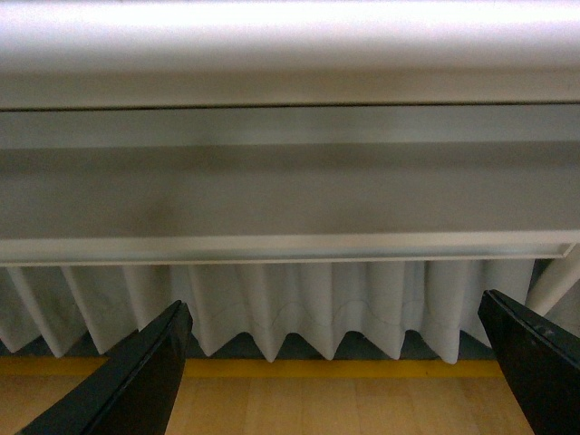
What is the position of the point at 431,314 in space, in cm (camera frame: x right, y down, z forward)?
(28.1, 18.3, 71.4)

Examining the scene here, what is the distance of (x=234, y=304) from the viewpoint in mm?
759

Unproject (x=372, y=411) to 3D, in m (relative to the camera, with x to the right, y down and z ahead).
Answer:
(0.168, 0.387, 0.729)

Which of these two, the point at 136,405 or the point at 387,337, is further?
the point at 387,337

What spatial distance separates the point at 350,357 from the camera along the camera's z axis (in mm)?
804

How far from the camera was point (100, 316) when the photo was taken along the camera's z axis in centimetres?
72.8

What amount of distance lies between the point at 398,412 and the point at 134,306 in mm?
572

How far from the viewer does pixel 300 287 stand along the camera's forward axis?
0.770 meters

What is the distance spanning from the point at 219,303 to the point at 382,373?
0.386 metres

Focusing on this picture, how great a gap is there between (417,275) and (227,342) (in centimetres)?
44.9

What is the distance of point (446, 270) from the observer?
767 millimetres

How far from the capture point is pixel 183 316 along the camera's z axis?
0.305 ft

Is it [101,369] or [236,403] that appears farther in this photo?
[236,403]

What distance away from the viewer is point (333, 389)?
2.509 ft

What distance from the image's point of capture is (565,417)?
2.90 inches

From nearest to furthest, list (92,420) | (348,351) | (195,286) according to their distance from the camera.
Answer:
1. (92,420)
2. (195,286)
3. (348,351)

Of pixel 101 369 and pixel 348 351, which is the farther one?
pixel 348 351

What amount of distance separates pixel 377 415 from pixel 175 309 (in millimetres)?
762

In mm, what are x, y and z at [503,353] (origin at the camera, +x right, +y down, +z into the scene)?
(54, 33, 90)

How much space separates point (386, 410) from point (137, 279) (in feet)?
1.896

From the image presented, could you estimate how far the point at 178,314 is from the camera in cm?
9.0

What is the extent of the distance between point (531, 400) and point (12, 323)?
2.905 ft

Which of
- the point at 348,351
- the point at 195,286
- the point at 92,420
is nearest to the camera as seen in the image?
the point at 92,420
